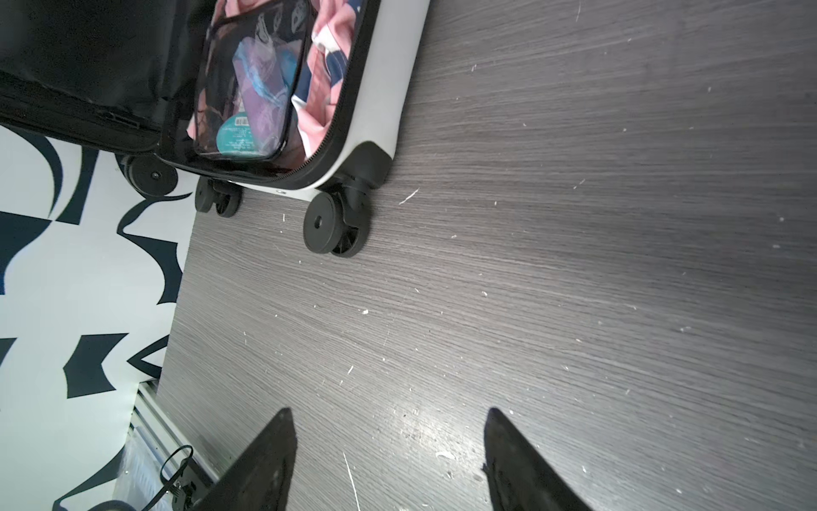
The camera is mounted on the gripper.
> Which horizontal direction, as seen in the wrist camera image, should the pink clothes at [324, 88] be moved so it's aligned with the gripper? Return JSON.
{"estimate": "right"}
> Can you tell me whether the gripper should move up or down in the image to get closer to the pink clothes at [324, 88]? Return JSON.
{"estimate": "up"}
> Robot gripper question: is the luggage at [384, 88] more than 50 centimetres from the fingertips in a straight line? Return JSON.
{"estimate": false}
